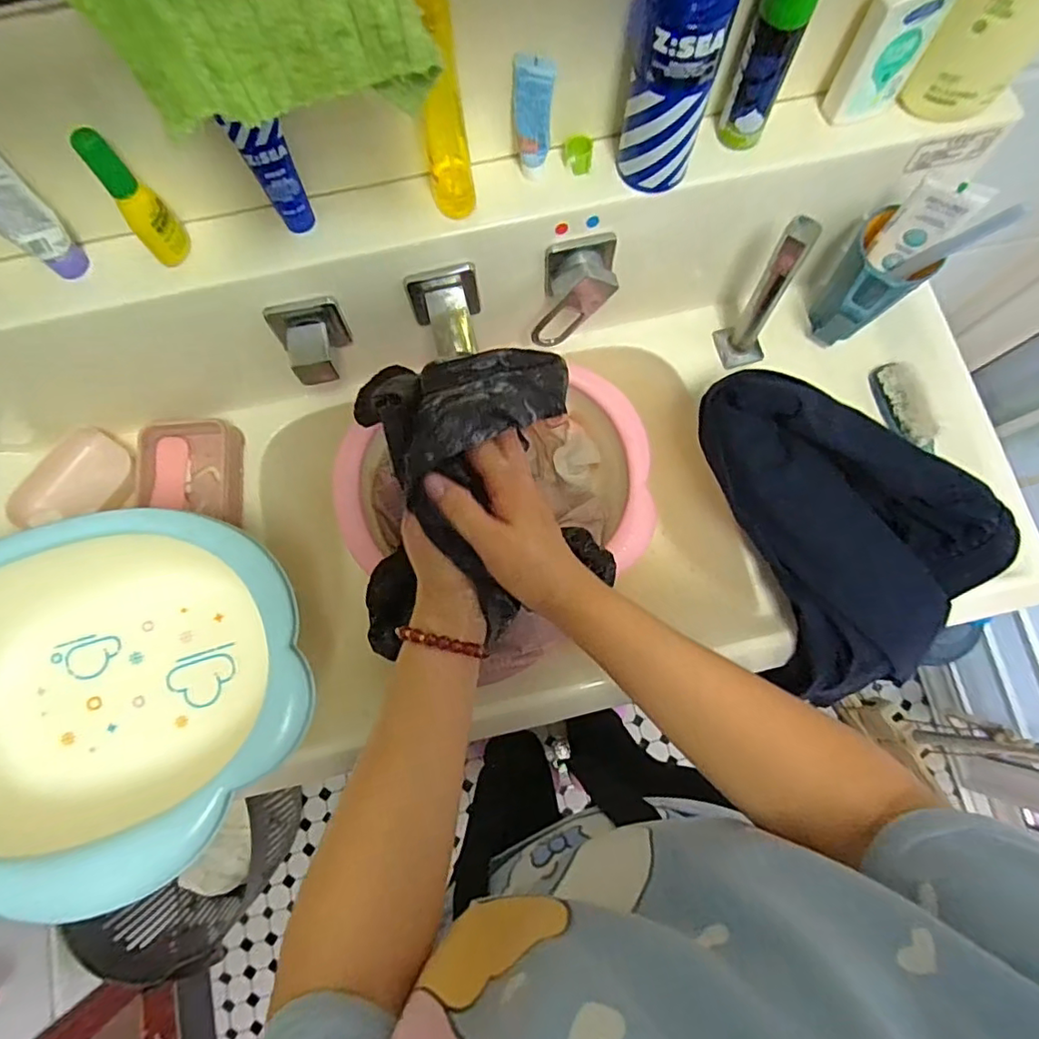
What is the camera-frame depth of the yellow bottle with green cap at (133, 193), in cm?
39.9
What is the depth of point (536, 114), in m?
0.409
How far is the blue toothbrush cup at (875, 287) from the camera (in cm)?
54.8
